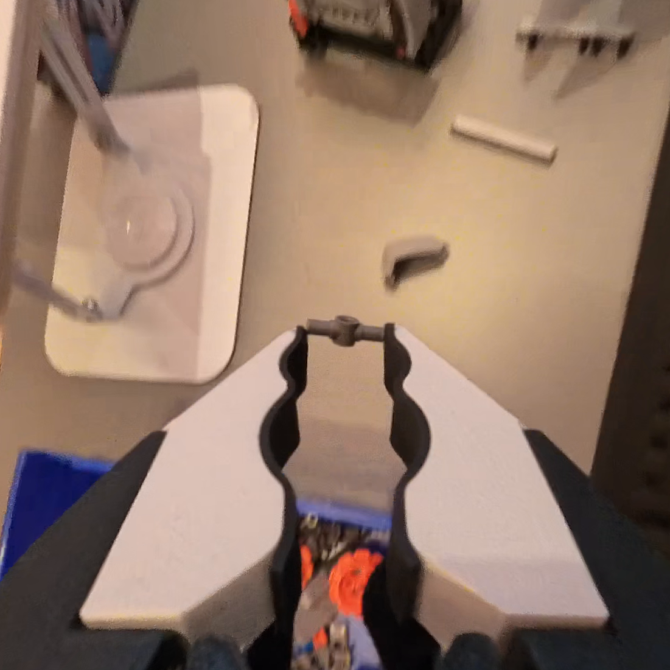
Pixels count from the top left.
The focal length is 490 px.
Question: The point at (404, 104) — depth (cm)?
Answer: Roughly 36.4 centimetres.

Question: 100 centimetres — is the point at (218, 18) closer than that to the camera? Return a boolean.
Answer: True

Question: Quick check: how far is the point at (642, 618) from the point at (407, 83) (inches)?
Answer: Roughly 14.7 inches.

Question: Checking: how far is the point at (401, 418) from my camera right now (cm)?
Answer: The camera is 10.2 centimetres from the point at (401, 418).

